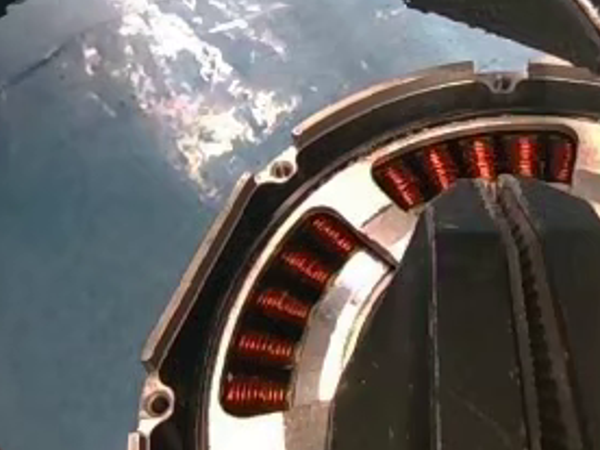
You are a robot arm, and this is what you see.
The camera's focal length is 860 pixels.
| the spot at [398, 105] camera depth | 12.4 centimeters |
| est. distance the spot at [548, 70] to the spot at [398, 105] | 2.2 centimeters |
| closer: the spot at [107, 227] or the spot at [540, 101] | The spot at [540, 101] |
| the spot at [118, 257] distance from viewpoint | 15.5 centimeters |
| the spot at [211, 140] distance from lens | 16.4 centimeters |
